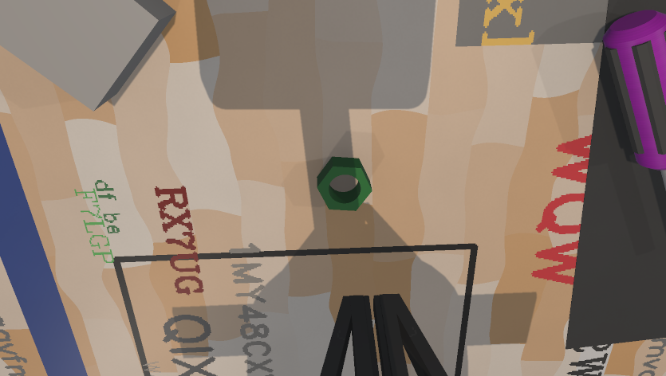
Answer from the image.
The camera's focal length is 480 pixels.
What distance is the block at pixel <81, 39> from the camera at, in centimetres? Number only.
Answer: 15.3
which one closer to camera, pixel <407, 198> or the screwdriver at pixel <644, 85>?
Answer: screwdriver at pixel <644, 85>
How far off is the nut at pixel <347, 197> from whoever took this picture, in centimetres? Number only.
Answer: 20.1
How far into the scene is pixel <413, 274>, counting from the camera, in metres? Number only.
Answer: 0.226
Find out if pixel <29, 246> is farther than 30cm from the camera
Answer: No.
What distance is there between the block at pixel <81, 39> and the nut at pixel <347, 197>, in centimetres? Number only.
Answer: 11.0
